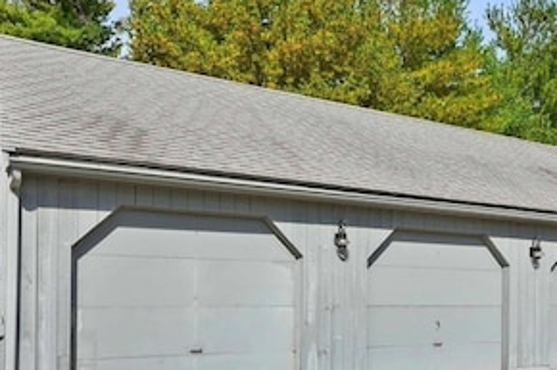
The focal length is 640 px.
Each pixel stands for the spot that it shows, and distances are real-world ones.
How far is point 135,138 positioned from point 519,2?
60.1 ft

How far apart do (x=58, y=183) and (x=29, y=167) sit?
35cm

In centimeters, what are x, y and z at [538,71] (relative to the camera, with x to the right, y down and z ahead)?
(906, -400, 2123)

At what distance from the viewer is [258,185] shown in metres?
7.70

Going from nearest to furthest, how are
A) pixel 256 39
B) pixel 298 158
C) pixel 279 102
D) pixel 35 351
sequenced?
pixel 35 351 < pixel 298 158 < pixel 279 102 < pixel 256 39

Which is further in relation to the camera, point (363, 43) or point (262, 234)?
point (363, 43)

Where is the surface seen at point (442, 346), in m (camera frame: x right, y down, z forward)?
(2.38, 2.35, 8.89)

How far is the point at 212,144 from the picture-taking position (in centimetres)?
846

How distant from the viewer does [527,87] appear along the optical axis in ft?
70.2

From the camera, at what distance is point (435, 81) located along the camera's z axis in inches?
758

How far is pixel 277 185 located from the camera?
780 cm

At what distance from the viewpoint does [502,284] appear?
9.37 meters

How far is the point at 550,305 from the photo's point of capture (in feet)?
31.6

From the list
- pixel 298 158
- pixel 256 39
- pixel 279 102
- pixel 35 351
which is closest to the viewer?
pixel 35 351

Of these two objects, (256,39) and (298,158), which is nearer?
(298,158)

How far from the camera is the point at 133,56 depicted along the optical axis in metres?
20.2

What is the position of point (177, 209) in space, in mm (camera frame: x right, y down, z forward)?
(-1081, 297, 7560)

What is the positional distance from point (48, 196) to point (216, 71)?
12.0 meters

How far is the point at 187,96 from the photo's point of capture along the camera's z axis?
10569mm

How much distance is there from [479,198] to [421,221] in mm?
1123

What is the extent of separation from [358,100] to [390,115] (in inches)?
208

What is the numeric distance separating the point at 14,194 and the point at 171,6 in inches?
583
